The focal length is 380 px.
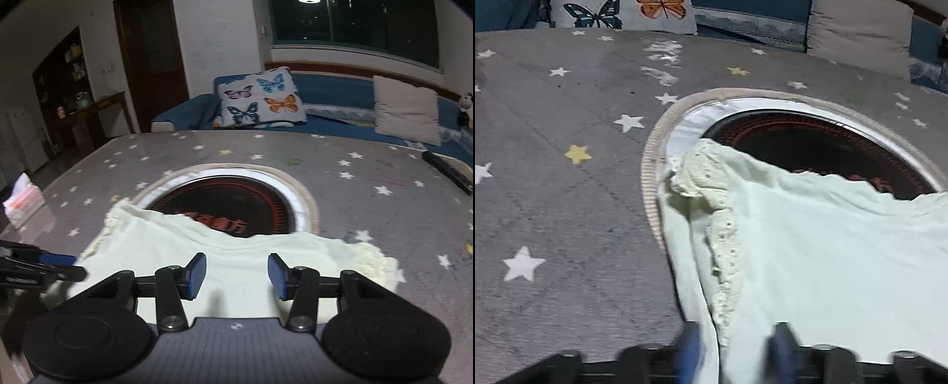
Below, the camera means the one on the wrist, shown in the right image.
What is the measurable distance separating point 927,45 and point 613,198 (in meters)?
2.26

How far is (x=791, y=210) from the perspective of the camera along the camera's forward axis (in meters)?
0.23

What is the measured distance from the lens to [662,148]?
29.1cm

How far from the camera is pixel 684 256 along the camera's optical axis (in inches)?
7.74

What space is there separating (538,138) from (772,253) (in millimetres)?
200

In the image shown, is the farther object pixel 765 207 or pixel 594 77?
pixel 594 77

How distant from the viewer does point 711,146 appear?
23.5 cm

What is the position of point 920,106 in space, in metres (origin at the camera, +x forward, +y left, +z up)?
(0.517, -0.325, 0.144)

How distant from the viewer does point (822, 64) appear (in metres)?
0.56

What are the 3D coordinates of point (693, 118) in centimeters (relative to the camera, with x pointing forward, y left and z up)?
(33.8, 1.7, 6.7)

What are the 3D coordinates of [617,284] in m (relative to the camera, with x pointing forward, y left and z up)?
(0.184, 0.049, -0.046)

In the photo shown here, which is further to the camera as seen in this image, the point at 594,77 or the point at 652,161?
the point at 594,77

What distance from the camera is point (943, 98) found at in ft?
1.98

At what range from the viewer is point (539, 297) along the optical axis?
0.17 metres

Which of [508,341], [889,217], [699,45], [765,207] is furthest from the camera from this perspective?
[699,45]

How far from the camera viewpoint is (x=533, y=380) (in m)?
0.08

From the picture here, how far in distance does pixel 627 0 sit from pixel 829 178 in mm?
1411

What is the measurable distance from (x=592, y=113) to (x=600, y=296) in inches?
7.36

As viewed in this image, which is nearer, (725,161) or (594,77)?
(725,161)

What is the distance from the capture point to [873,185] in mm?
312

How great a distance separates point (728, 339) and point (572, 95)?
0.28m

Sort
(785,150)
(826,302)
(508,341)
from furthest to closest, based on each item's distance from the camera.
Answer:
1. (785,150)
2. (826,302)
3. (508,341)
